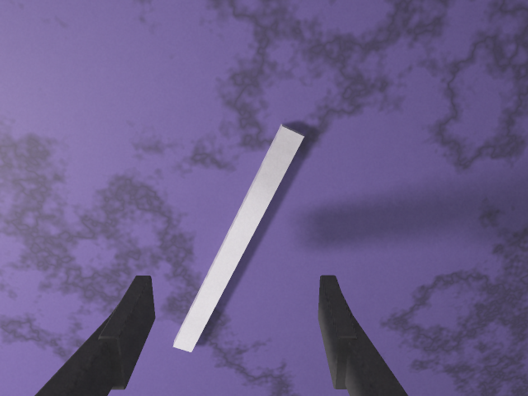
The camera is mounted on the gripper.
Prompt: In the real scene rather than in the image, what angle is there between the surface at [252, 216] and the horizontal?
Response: 0°

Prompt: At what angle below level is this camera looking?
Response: 66°

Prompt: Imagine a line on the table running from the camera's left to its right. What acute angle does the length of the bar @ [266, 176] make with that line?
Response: 64°

